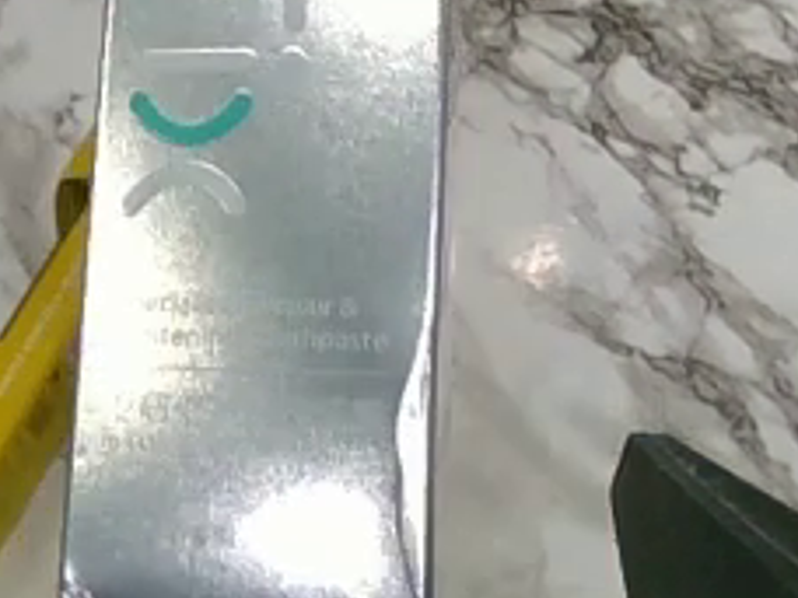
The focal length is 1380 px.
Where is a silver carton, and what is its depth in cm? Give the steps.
Pixel: (250, 484)
Opposite edges: (99, 124), (441, 137)
Size in pixels = sqrt((441 - 99)**2 + (137 - 124)**2) = 342 px
Real size ~ 4.1 cm
Distance from the camera = focal length * real size / size in pixels = 1380 * 4.1 / 342 = 16.5 cm
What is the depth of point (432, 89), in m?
0.160
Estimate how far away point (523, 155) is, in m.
0.455
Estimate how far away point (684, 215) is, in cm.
43.3
